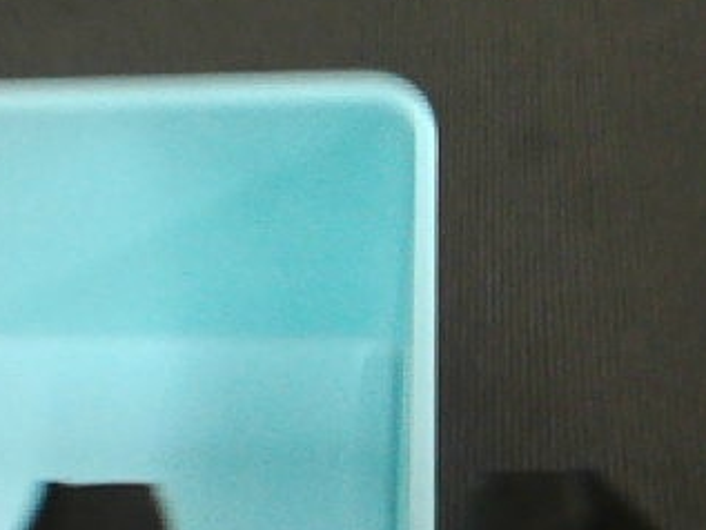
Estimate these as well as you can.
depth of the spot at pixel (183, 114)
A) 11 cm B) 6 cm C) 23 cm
C
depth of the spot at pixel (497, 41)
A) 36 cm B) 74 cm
A
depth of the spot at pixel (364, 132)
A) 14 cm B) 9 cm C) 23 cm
C
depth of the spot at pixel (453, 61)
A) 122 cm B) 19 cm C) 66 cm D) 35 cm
D
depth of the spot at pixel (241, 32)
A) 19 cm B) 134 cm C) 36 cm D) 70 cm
C
